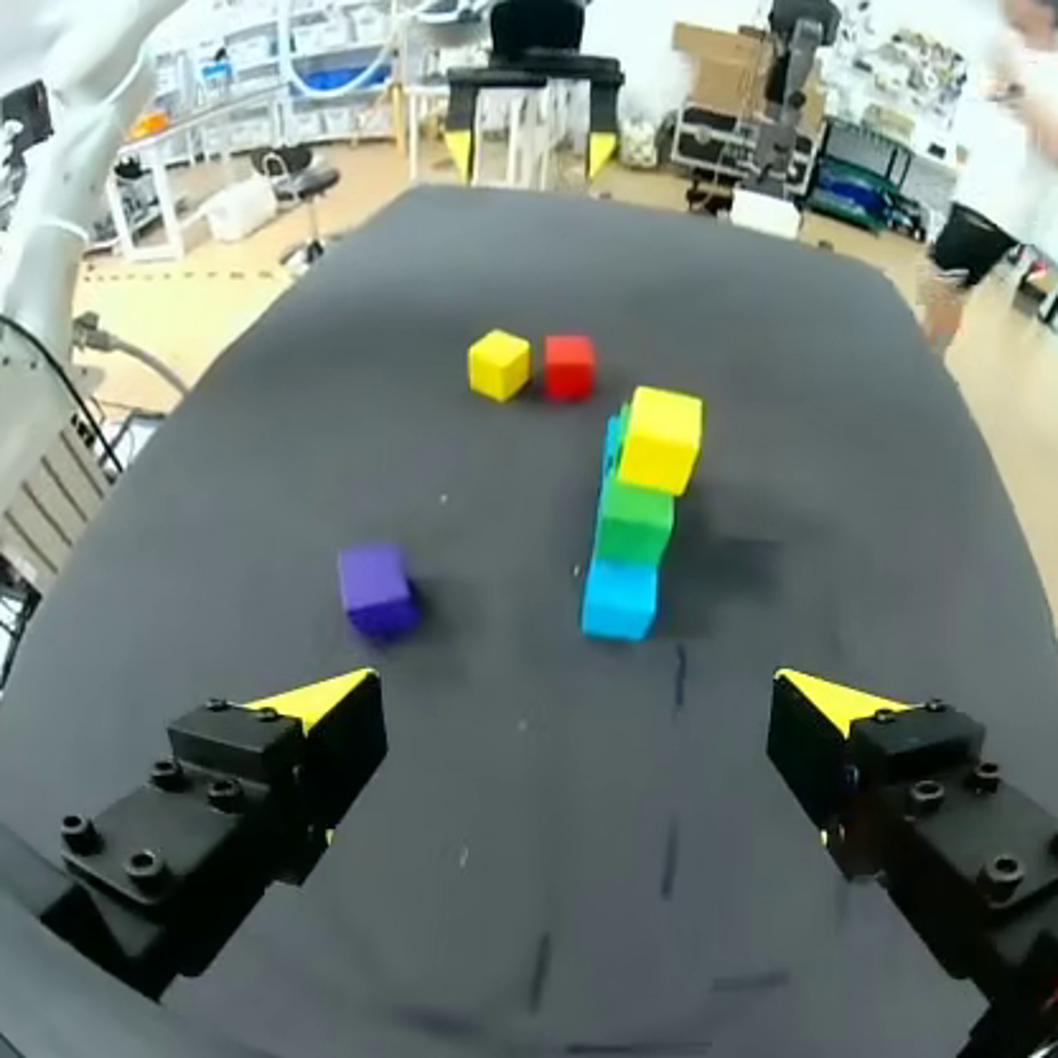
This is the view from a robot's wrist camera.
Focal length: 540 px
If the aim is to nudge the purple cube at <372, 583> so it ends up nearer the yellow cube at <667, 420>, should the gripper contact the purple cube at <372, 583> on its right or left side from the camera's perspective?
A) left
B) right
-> A
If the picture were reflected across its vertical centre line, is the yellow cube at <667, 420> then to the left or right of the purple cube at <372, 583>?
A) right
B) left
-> B
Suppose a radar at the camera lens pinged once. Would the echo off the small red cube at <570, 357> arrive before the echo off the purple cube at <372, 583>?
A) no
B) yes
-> A
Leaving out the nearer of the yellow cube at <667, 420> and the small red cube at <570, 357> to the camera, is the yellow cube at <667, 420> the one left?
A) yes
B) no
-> B
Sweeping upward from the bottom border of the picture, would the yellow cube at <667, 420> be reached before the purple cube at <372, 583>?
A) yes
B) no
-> B
